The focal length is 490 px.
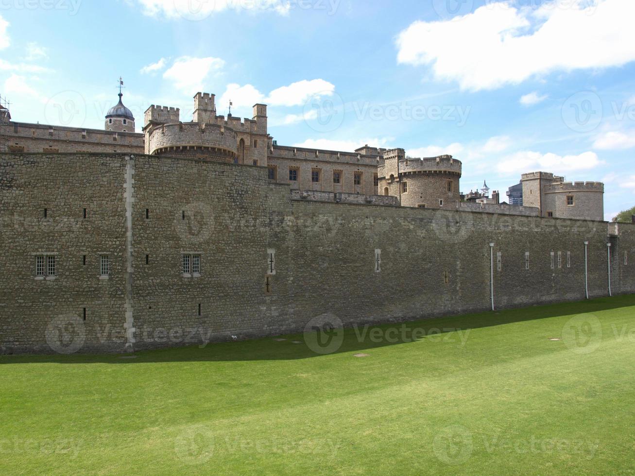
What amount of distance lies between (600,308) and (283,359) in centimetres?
2696

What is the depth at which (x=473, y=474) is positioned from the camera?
9.36m

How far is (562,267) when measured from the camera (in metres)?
39.7

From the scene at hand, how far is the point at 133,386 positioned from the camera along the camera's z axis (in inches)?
599

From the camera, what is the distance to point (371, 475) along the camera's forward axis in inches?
365

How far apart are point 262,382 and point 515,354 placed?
416 inches

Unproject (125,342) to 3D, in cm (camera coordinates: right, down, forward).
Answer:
(-785, 427, 2000)

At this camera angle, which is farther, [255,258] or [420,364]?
[255,258]

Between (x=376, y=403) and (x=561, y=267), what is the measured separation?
104ft

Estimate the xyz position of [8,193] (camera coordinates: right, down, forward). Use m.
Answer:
(-12.48, -1.81, 19.77)

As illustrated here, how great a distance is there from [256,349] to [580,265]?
3229 centimetres

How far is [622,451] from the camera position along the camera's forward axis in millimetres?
10242

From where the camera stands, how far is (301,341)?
22641 mm

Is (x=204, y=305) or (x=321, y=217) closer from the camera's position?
(x=204, y=305)

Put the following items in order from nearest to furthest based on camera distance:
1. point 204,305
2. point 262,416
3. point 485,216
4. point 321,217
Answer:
1. point 262,416
2. point 204,305
3. point 321,217
4. point 485,216

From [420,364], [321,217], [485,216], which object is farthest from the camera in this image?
[485,216]

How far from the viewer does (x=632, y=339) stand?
885 inches

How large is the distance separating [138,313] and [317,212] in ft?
33.5

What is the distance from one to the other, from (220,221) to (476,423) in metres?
14.5

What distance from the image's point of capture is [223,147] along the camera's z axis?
3102 centimetres

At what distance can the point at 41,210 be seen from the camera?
65.4 ft

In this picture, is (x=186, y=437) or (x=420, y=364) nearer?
(x=186, y=437)

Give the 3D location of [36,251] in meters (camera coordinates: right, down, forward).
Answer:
(-11.35, 0.56, 19.77)
